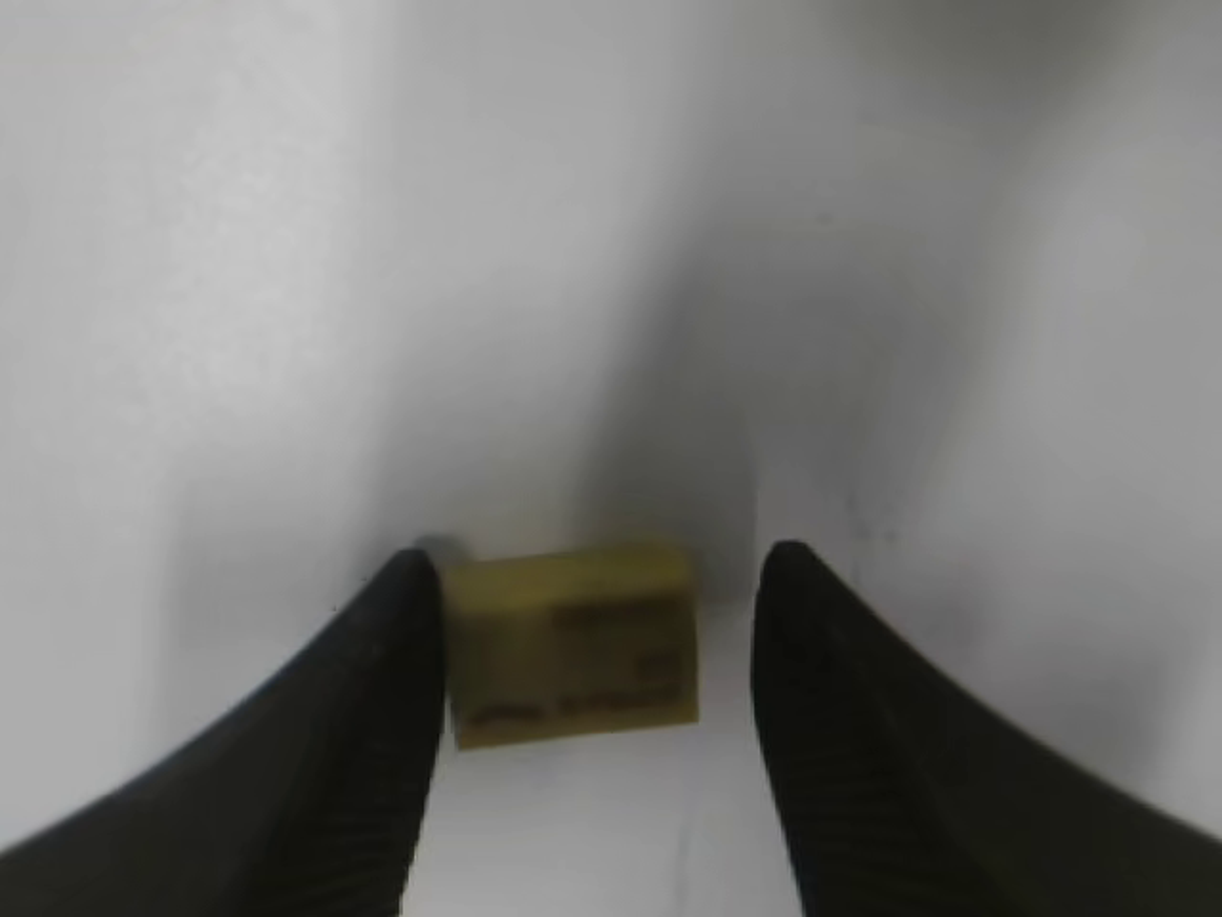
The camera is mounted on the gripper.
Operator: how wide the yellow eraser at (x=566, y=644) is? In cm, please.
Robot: 2.9
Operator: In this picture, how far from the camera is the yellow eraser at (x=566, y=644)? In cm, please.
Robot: 11.2
